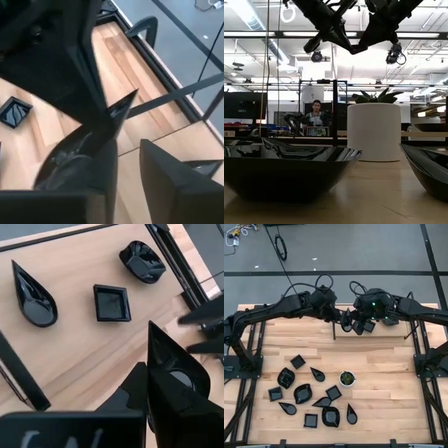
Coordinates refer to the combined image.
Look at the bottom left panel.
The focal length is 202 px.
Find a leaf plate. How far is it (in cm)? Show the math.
Pixel: (142, 261)
Endpoints: (127, 246), (159, 278)
Size in pixels = sqrt((159 - 127)^2 + (278 - 246)^2) = 45 px
Actual size ≈ 9.0 cm
Depth = focal length * actual size / size in pixels = 202 * 9.0 / 45 = 40.4 cm
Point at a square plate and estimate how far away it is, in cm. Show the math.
Pixel: (111, 303)
Endpoints: (112, 286), (112, 321)
Size in pixels = 321 - 286 = 35 px
Actual size ≈ 6.2 cm
Depth = focal length * actual size / size in pixels = 202 * 6.2 / 35 = 35.8 cm
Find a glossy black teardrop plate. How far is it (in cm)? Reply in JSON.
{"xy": [173, 362], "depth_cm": 11.2}
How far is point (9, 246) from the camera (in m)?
0.305
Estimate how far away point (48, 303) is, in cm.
29.3
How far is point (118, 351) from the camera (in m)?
0.402
